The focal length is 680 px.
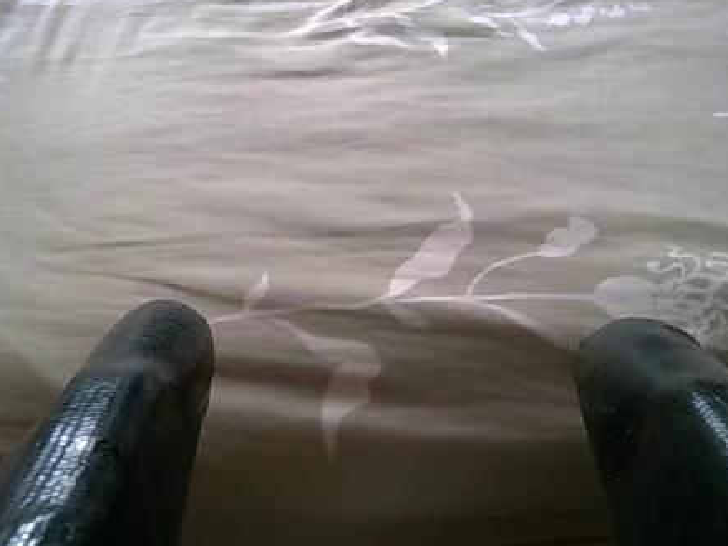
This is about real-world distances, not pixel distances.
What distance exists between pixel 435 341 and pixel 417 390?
0.02 m

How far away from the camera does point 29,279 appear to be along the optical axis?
31.9cm

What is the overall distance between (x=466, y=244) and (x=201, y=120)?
0.557ft

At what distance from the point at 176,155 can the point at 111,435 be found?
1.056ft

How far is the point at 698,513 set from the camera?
66 mm

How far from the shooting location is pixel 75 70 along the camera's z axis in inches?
16.17

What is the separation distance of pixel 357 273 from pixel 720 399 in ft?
0.81

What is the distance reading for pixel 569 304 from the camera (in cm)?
30.1

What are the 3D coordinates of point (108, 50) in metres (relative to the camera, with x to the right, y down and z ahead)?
(-0.160, -0.139, 0.421)

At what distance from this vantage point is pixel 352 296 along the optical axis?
30.8 cm

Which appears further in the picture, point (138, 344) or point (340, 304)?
point (340, 304)

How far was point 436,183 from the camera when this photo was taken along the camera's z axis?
1.128 ft

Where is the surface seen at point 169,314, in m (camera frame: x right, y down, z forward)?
(-0.028, 0.006, 0.095)

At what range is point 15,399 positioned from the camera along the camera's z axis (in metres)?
0.29

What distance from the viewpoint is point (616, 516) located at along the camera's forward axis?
8.8 centimetres

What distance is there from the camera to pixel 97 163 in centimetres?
36.3

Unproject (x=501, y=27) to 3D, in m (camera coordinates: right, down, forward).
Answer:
(0.085, -0.151, 0.422)

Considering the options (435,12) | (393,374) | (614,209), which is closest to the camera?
(393,374)

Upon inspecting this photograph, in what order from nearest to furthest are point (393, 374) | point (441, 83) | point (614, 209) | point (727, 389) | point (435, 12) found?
point (727, 389) < point (393, 374) < point (614, 209) < point (441, 83) < point (435, 12)

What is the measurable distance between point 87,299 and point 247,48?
19.3 centimetres

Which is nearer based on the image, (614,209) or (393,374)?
(393,374)

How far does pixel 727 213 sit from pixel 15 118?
1.268 feet
